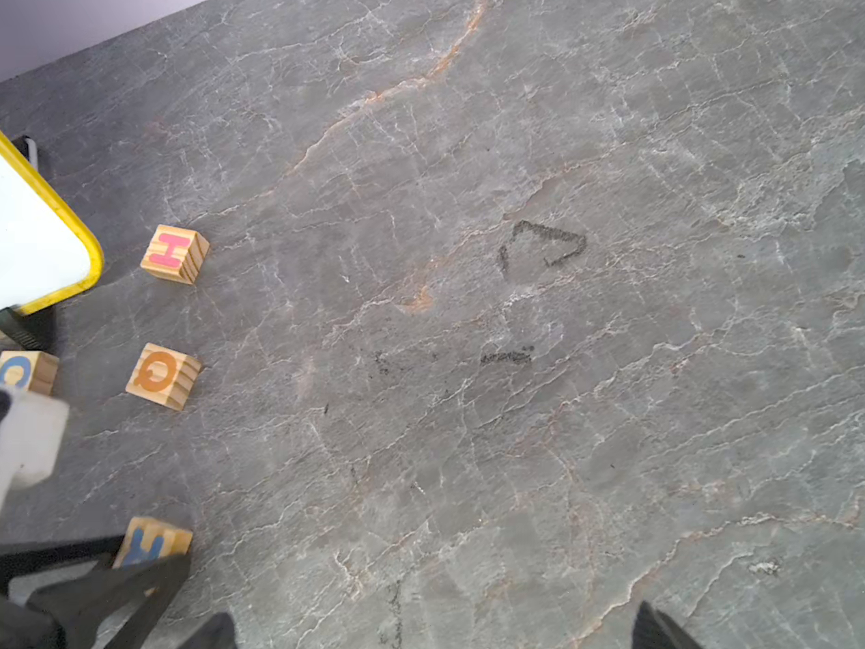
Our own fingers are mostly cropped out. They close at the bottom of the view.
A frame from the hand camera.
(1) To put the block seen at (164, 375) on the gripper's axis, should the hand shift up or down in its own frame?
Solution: Down.
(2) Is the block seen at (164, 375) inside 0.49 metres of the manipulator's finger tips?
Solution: Yes.
